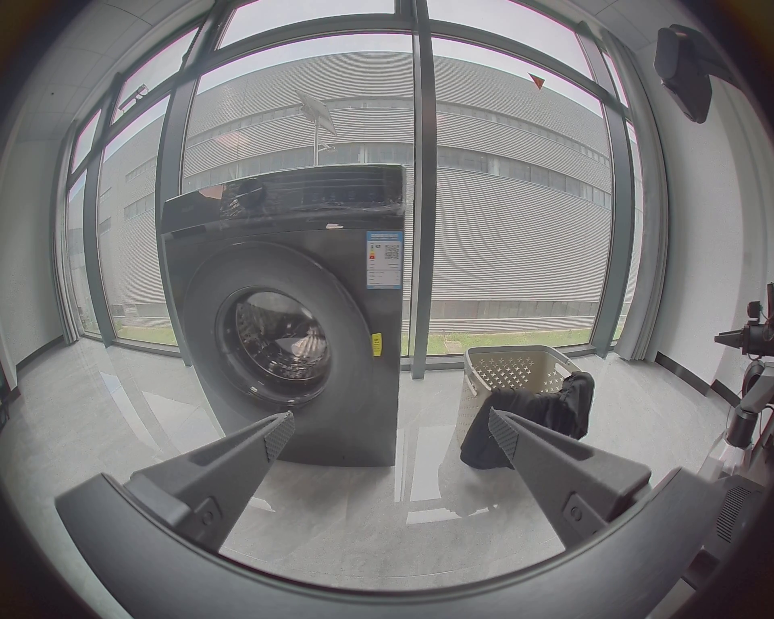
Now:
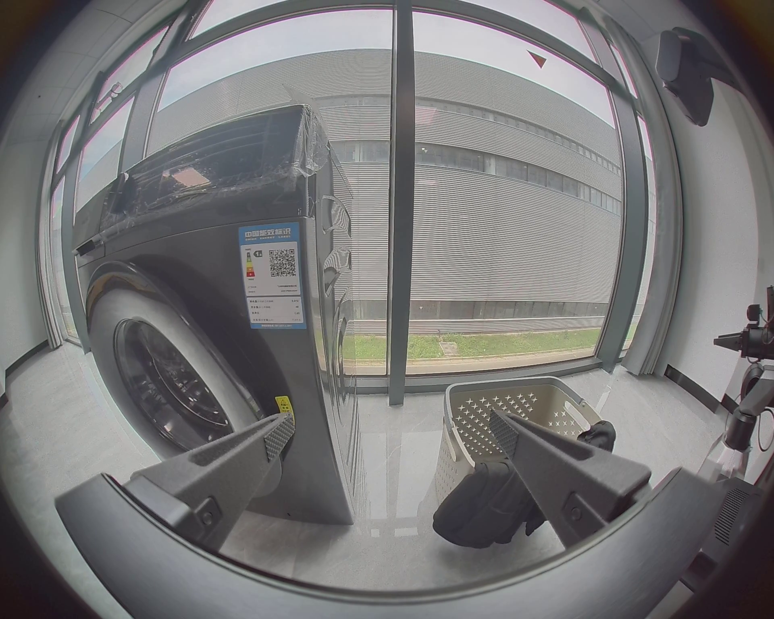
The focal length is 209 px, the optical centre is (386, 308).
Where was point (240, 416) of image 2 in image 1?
[353, 345]
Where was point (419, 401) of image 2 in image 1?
[437, 376]
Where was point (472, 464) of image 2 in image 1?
[489, 390]
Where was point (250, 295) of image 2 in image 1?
[370, 269]
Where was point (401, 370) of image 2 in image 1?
[423, 351]
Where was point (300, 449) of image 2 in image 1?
[377, 378]
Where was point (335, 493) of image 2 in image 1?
[391, 424]
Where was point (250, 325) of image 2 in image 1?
[366, 286]
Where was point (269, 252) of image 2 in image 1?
[385, 246]
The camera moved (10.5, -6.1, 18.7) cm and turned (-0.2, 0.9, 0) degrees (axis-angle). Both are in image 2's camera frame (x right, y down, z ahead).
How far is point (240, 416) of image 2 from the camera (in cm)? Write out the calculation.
Same point in image 1: (353, 345)
Lens distortion: too large to triangulate
Depth by eye ≈ 20.1 cm
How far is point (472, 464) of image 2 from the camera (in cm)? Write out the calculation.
Same point in image 1: (489, 390)
Lens distortion: too large to triangulate
Depth by eye ≈ 28.4 cm
